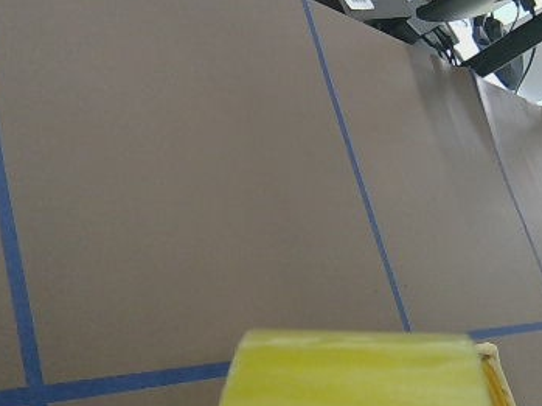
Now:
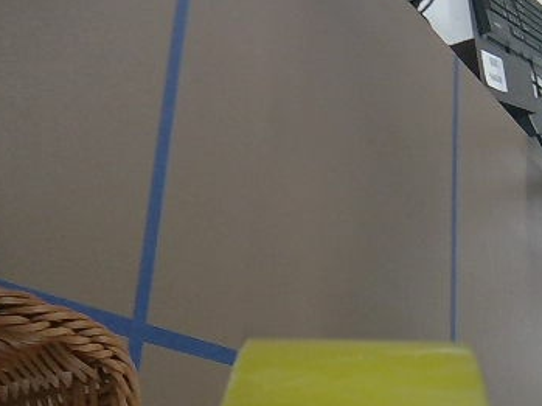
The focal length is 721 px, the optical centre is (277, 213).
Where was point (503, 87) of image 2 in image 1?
[369, 5]
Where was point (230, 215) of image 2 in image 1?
[101, 245]
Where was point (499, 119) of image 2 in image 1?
[371, 39]
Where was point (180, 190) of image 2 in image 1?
[37, 242]
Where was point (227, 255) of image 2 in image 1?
[111, 285]
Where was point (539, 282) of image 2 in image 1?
[463, 177]
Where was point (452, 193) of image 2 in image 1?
[340, 129]
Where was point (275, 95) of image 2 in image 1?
[111, 110]
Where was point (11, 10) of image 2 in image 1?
out of view
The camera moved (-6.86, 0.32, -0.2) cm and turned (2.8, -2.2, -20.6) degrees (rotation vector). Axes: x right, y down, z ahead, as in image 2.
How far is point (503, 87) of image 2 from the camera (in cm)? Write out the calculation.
Match in image 1: (369, 5)
Lens distortion: small
Without the rotation = (369, 5) rotated by (-2.8, 2.2, 20.6) degrees = (456, 91)
Shift in x = 456 - 503 = -47 px
Pixels from centre = 456 - 277 = 179 px
Depth = (focal length * move right - pixels from centre * move ahead) / shift = (721 * (-6.86) - 179 * (-0.2)) / (-47) = (-4946.06 - (-35.8)) / (-47) = -4910.26 / (-47) = 104.5 cm
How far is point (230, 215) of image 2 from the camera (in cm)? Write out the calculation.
Match in image 1: (101, 245)
Lens distortion: small
Without the rotation = (101, 245) rotated by (-2.8, 2.2, 20.6) degrees = (123, 221)
Shift in x = 123 - 230 = -107 px
Pixels from centre = 123 - 277 = -154 px
Depth = (focal length * move right - pixels from centre * move ahead) / shift = (721 * (-6.86) - (-154) * (-0.2)) / (-107) = (-4946.06 - 30.8) / (-107) = -4976.86 / (-107) = 46.5 cm
